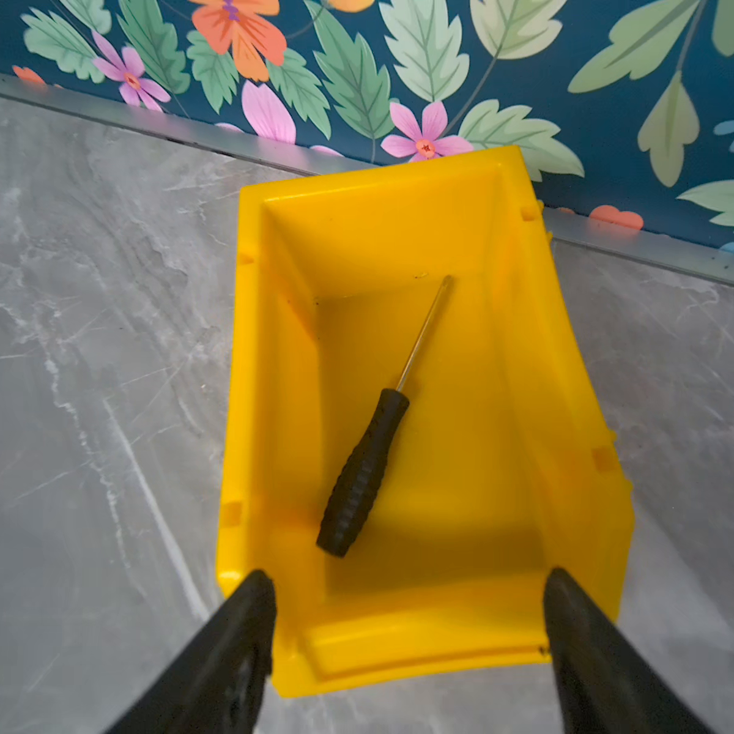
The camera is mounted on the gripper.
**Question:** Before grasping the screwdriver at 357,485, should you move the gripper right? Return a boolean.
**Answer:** False

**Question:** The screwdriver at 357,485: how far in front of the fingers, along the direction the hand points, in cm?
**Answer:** About 7.5 cm

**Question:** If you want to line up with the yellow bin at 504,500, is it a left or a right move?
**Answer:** Right

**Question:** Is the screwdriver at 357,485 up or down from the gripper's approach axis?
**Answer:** Down

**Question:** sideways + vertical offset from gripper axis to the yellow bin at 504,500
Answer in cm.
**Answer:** Right: 5.2 cm, down: 5.3 cm

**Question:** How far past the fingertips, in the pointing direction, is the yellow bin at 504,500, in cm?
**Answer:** About 7.8 cm

